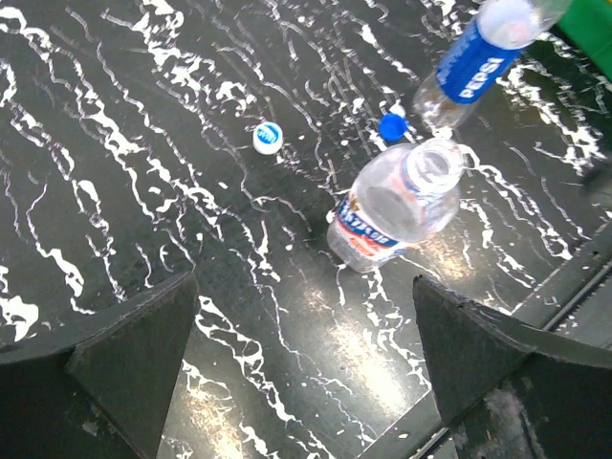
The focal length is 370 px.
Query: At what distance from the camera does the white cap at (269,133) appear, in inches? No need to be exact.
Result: Estimated at 16 inches.
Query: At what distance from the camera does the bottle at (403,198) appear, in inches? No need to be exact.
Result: Estimated at 9 inches.
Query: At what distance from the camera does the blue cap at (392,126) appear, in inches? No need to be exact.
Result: Estimated at 17 inches.
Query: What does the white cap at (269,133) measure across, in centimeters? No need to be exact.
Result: About 3 centimeters.
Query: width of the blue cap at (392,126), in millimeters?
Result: Something like 31 millimeters.
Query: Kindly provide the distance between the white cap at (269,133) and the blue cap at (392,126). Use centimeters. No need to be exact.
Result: ~14 centimeters
